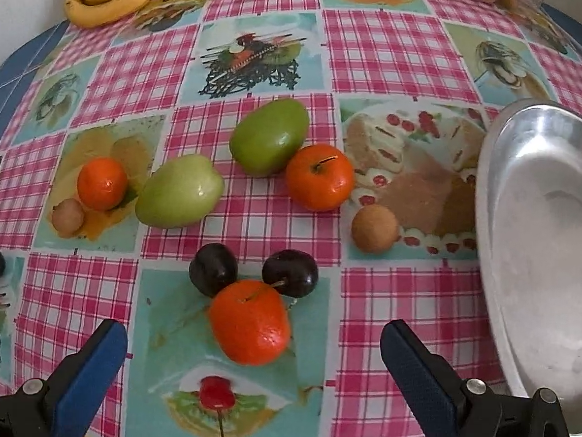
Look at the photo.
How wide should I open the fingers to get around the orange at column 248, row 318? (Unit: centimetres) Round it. 3 centimetres.
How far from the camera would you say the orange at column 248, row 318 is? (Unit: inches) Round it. 5 inches.
